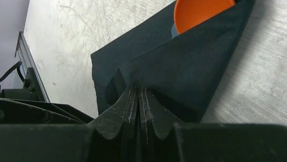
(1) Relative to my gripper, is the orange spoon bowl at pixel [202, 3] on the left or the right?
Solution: right
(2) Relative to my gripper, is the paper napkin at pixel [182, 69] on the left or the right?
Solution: right
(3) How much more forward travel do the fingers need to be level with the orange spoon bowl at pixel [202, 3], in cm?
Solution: 2.9
